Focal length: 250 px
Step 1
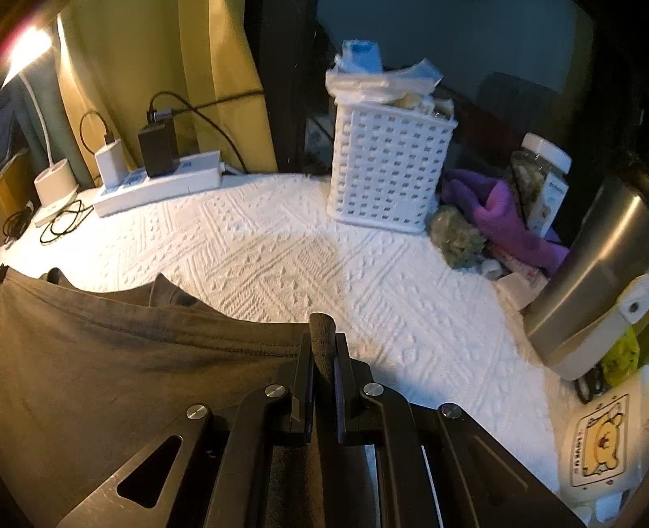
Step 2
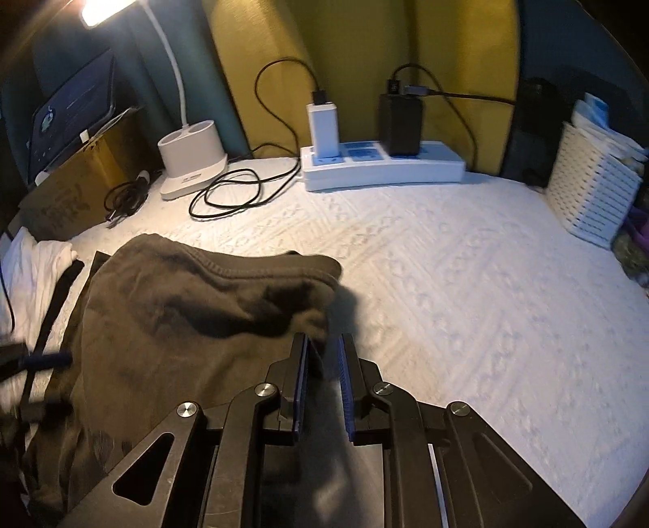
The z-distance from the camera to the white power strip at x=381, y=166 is 23 centimetres.
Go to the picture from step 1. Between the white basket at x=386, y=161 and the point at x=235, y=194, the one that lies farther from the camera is the point at x=235, y=194.
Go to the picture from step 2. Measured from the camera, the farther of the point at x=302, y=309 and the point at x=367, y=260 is the point at x=367, y=260.
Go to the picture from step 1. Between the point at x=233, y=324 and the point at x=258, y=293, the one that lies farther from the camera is the point at x=258, y=293.
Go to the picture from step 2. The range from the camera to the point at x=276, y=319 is 14 centimetres.
